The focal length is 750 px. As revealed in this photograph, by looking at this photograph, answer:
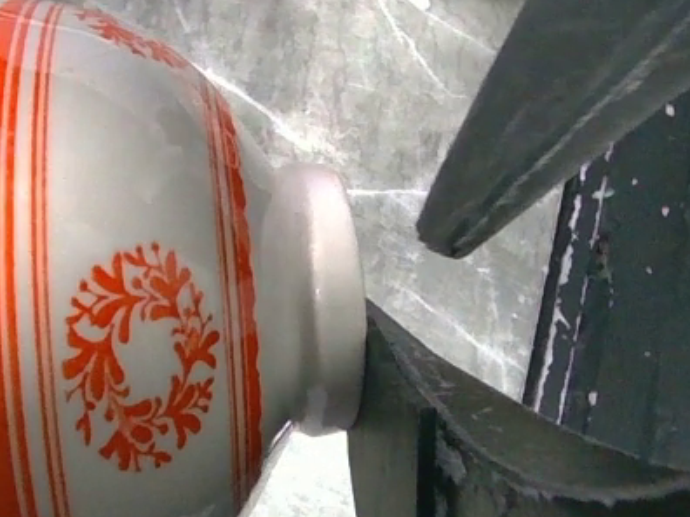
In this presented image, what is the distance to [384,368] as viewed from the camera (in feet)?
0.35

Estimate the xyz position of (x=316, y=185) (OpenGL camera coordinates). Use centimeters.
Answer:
(-0.5, 1.2, -12.2)

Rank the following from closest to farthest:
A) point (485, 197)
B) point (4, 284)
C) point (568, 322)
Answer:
1. point (4, 284)
2. point (485, 197)
3. point (568, 322)

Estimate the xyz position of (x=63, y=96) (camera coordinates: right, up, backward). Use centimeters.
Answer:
(-3.6, 2.0, -9.0)

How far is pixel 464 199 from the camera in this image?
110mm

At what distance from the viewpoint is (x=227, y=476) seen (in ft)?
0.33

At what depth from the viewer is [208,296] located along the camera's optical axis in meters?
0.10

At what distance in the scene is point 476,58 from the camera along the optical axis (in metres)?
0.32

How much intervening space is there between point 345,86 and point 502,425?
0.827ft

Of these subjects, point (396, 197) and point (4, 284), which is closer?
point (4, 284)

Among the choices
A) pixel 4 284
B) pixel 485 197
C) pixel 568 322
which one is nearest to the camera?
pixel 4 284

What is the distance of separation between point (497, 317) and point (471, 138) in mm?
202

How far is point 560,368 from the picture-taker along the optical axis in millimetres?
306

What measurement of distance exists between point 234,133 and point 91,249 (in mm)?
35

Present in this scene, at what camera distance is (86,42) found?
99mm

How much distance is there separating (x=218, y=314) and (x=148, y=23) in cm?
26.4

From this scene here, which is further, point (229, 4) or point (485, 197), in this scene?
point (229, 4)

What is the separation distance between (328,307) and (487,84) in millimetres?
41

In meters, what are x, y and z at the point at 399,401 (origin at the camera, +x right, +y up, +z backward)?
(0.006, -0.018, -0.096)

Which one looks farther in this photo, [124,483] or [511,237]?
[511,237]

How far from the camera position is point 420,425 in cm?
8.6

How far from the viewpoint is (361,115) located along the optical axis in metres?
0.32

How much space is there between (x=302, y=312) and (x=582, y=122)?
0.05 metres
